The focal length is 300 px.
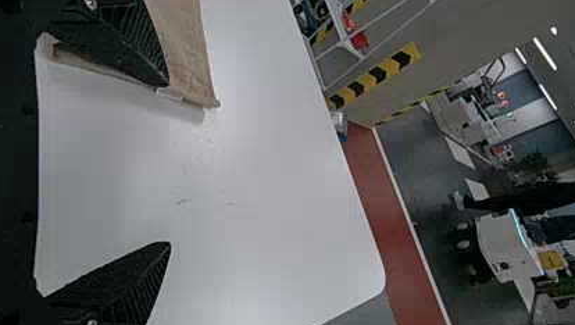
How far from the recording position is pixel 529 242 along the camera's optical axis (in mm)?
3259

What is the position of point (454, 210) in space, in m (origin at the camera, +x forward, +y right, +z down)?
(4.240, 2.379, 0.681)

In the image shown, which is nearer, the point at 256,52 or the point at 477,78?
the point at 256,52

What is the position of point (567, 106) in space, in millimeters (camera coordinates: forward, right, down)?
(8445, 7970, -1604)

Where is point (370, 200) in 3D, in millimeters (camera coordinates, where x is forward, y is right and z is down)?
(2387, 655, 303)

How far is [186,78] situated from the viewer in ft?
1.056

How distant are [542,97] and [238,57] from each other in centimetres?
1187.9

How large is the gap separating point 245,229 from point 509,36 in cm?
264.4

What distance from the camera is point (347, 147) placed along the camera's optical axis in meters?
2.512

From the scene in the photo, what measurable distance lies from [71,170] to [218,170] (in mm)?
128

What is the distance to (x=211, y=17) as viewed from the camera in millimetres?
416

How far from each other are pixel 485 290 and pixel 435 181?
1446 mm

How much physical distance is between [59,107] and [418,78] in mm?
2544

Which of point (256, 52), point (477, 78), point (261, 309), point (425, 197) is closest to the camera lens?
point (261, 309)

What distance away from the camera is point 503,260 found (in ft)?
10.236

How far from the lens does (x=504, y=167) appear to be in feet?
35.088

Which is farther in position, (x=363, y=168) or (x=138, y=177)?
(x=363, y=168)

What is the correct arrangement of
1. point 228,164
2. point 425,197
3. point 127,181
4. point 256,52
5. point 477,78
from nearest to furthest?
point 127,181 → point 228,164 → point 256,52 → point 425,197 → point 477,78

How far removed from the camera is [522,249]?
2983 mm

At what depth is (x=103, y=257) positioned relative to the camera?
0.666 ft

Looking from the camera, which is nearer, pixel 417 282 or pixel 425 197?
pixel 417 282

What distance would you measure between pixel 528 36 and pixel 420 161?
2033 mm

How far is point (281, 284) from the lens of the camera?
1.005 feet
